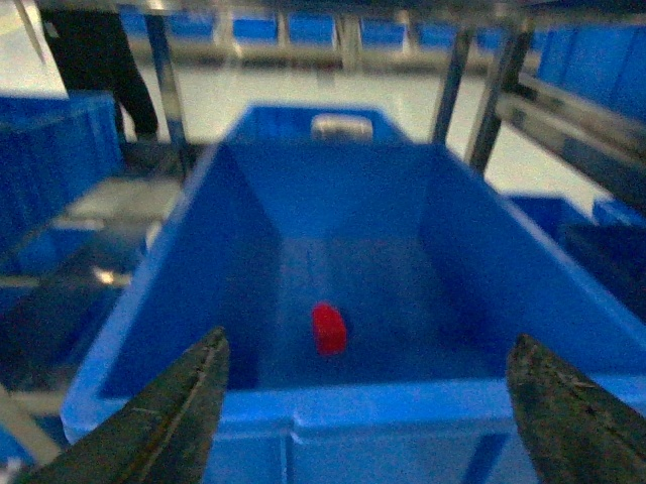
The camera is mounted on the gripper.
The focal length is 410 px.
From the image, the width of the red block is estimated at 1.4 in.
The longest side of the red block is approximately 2.4 in.
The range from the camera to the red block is 17.7 in.
